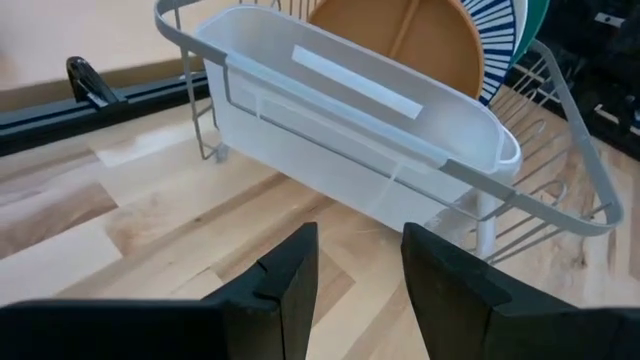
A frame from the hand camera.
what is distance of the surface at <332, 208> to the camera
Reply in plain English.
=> The surface at <332, 208> appears at a camera distance of 32.2 centimetres.
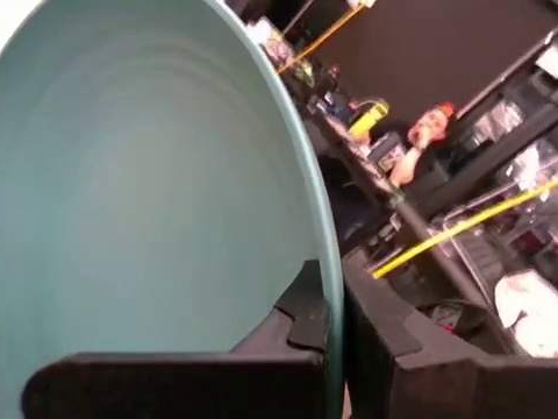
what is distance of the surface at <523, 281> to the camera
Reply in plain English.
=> The surface at <523, 281> appears at a camera distance of 72.9 centimetres.
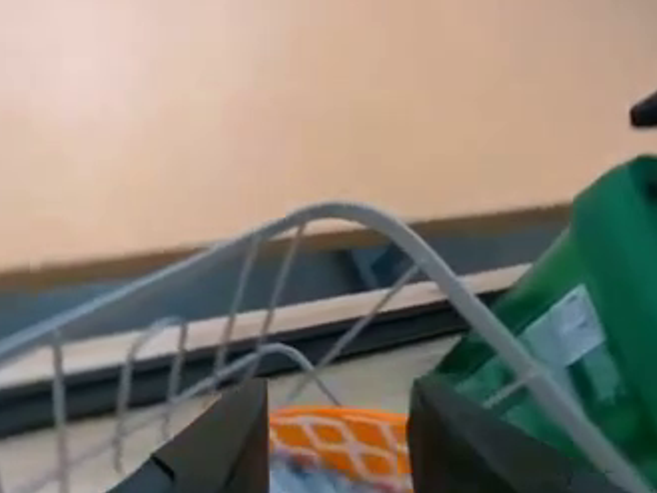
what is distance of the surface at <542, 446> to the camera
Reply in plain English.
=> The surface at <542, 446> appears at a camera distance of 7.8 centimetres.
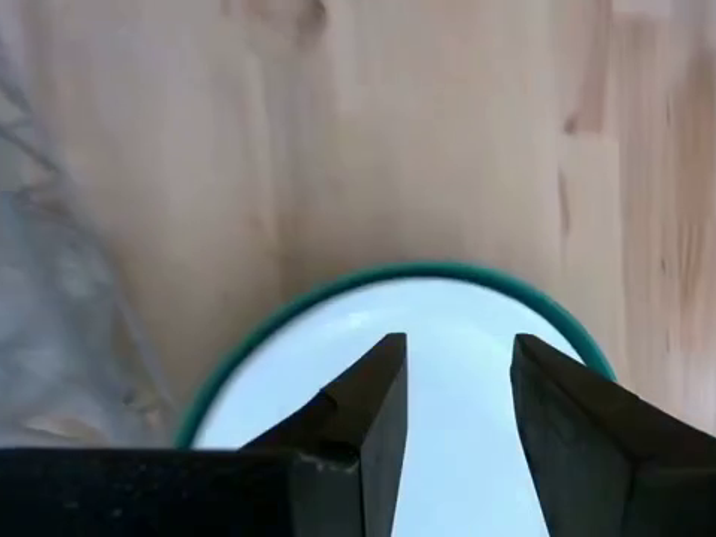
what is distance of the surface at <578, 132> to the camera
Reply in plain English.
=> The surface at <578, 132> appears at a camera distance of 28.7 centimetres.
